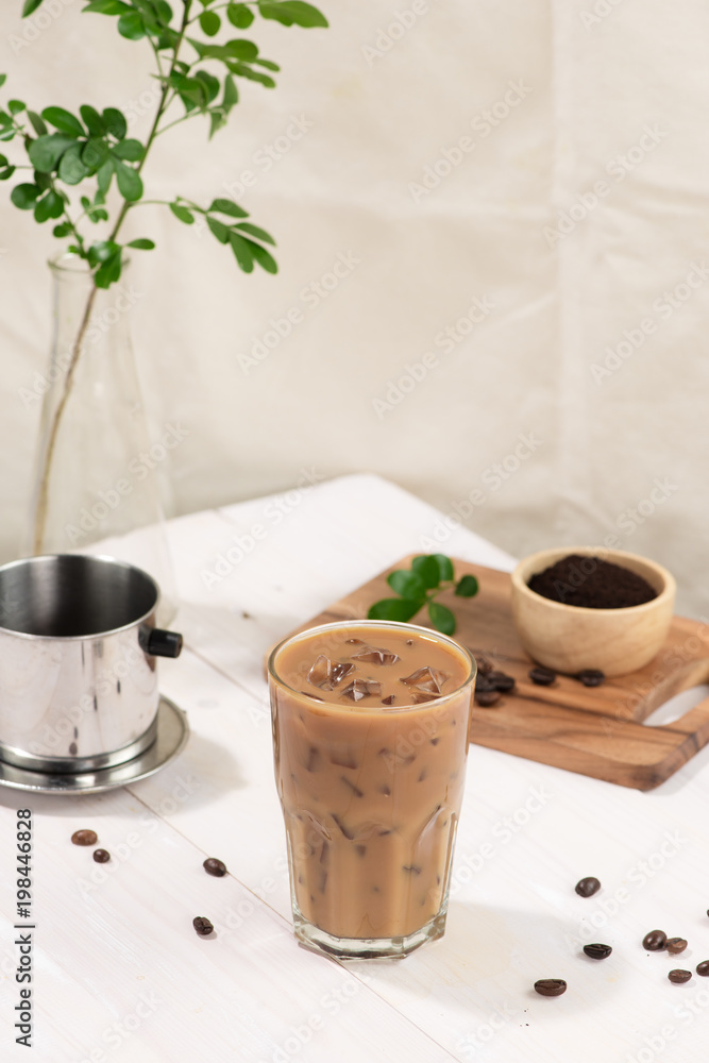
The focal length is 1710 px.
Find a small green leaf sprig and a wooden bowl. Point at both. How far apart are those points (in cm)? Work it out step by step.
Small green leaf sprig: pixel (424, 592), depth ≈ 105.9 cm
Wooden bowl: pixel (591, 627), depth ≈ 98.3 cm
Offset in the image plane ≈ 9.5 cm
Depth offset = 105.9 - 98.3 = 7.6 cm
Straight-line distance = sqrt(offset in the image plane^2 + depth offset^2) = sqrt(9.5^2 + 7.6^2) = 12.2 cm
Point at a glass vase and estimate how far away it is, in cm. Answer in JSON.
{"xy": [99, 437], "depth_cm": 100.9}
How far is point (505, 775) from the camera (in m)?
0.92
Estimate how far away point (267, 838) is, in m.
0.86
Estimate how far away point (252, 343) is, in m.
1.35
